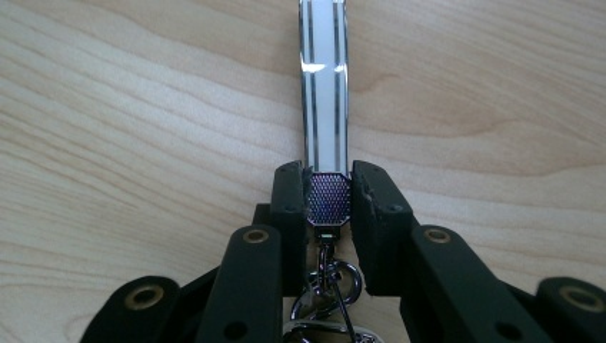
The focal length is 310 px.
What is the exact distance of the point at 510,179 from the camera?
0.121 meters

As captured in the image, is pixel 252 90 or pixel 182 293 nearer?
pixel 182 293

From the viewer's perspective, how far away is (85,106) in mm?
117

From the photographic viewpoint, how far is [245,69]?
0.406 feet

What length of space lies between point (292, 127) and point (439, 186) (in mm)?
61

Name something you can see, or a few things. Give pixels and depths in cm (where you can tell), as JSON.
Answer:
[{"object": "keychain", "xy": [328, 197], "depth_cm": 9.2}, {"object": "metal ring", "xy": [325, 285]}]

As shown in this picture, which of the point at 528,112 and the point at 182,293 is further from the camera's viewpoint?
the point at 528,112

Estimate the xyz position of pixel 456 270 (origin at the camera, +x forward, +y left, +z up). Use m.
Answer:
(0.060, -0.030, -0.019)

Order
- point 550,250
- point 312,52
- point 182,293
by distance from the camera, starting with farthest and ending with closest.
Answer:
point 550,250 > point 312,52 > point 182,293

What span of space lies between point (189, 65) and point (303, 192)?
7.8 centimetres

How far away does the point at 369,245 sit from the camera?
7.7cm

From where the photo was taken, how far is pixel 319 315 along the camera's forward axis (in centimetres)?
8.9

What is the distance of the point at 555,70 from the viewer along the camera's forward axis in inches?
5.20

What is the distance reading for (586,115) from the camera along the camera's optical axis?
5.08 inches

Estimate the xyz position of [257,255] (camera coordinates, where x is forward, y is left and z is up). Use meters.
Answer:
(0.064, 0.009, -0.017)

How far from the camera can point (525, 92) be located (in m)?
0.129

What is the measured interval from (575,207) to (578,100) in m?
0.046

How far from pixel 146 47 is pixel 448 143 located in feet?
0.413
